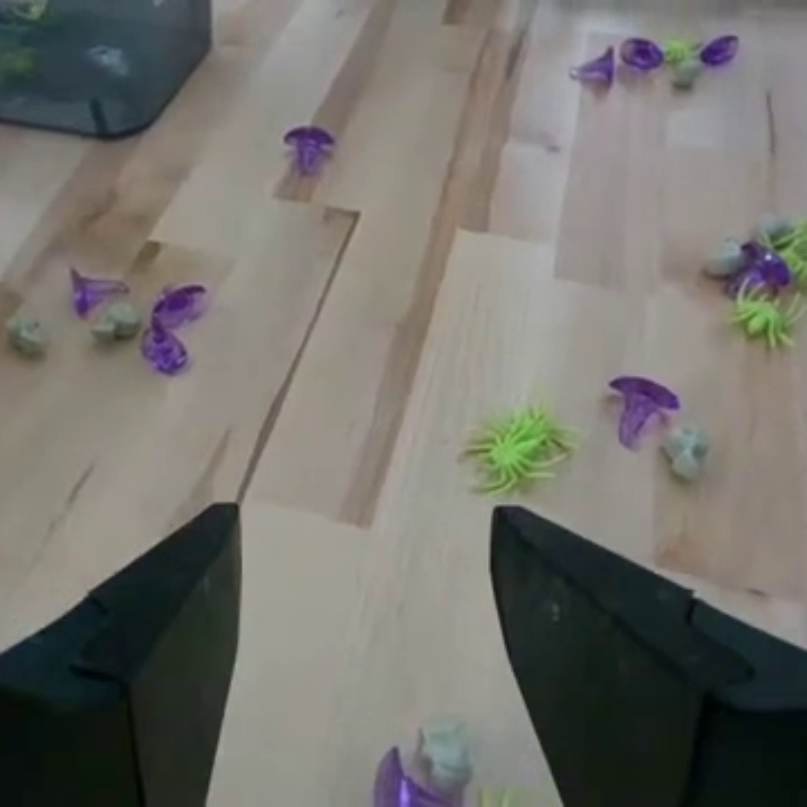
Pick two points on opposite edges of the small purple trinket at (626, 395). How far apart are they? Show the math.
Real size ≈ 1.9 cm
Endpoints: (612, 380), (649, 419)
Apparent size = √((649 - 612)² + (419 - 380)²) = 54 px
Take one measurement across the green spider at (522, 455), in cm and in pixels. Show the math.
Real size ≈ 2.4 cm
Endpoints: (508, 415), (531, 479)
Apparent size = √((531 - 508)² + (479 - 415)²) = 68 px
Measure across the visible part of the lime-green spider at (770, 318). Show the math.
Real size ≈ 2.4 cm
Endpoints: (735, 310), (794, 324)
Apparent size = √((794 - 735)² + (324 - 310)²) = 61 px
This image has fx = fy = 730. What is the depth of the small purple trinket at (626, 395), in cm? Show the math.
Depth = focal length × real size / apparent size = 730 × 1.9 / 54 = 25.7 cm
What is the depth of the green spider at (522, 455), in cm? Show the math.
Depth = focal length × real size / apparent size = 730 × 2.4 / 68 = 25.8 cm
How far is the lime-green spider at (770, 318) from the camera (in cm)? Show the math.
Depth = focal length × real size / apparent size = 730 × 2.4 / 61 = 28.7 cm
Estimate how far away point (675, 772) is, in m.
0.063
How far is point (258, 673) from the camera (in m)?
0.209
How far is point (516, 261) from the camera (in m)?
0.308
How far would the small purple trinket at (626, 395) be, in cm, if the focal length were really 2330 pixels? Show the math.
Depth = focal length × real size / apparent size = 2330 × 1.9 / 54 = 82.0 cm
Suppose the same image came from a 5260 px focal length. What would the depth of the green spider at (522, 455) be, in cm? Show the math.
Depth = focal length × real size / apparent size = 5260 × 2.4 / 68 = 185.6 cm
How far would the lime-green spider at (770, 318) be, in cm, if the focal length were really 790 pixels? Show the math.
Depth = focal length × real size / apparent size = 790 × 2.4 / 61 = 31.1 cm
